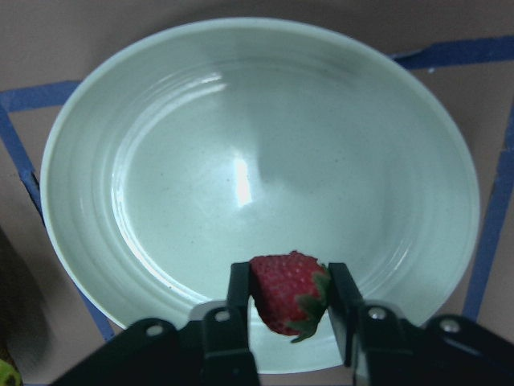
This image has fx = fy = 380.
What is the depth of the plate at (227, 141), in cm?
15.7
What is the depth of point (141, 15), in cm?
14.8
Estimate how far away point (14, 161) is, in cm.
19.0
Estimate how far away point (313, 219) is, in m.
0.19
